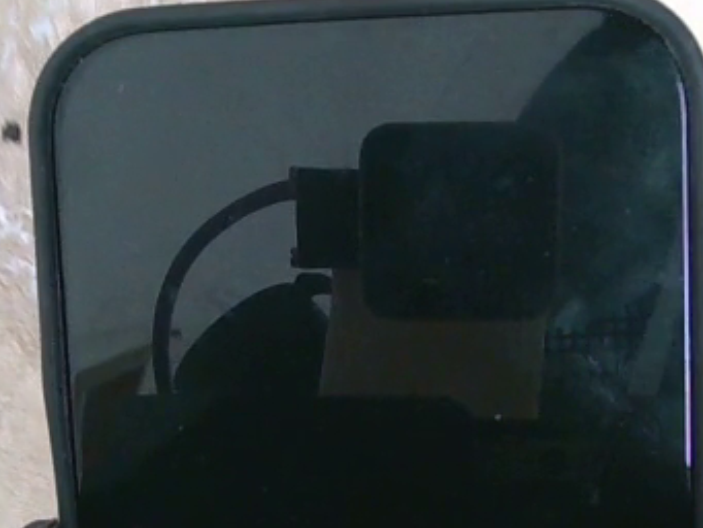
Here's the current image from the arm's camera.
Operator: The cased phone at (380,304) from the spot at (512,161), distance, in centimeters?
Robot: 2.1
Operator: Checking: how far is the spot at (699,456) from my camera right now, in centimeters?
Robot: 8.4
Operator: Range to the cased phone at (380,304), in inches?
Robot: 3.4
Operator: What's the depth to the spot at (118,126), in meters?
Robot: 0.089
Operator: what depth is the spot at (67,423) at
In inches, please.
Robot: 3.6
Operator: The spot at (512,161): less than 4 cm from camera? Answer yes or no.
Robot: No.
